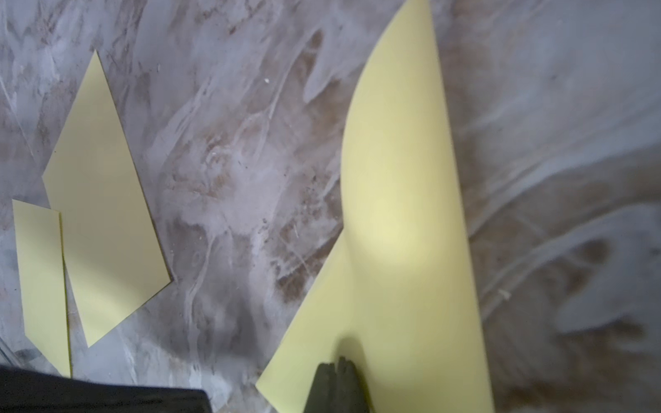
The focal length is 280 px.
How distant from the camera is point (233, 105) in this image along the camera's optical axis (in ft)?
0.388

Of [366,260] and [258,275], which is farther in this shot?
[258,275]

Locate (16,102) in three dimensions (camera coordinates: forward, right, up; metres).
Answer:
(0.278, -0.299, 0.092)

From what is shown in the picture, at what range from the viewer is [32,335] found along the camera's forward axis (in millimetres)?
302

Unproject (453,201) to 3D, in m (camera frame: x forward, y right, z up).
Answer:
(0.074, 0.033, 0.001)

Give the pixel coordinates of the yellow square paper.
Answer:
(410, 230)

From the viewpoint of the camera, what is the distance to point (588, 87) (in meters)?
0.059

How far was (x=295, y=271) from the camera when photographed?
0.105 meters

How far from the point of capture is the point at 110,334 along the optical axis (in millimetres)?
198

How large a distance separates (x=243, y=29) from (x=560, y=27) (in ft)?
0.338

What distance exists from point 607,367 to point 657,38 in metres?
0.064

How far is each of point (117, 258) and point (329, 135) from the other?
17.3 centimetres

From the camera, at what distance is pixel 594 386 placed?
0.197 ft

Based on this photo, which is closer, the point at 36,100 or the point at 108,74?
the point at 108,74

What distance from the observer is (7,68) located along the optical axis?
0.287m

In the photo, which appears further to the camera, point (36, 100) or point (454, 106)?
point (36, 100)

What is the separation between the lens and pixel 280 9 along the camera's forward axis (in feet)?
0.337
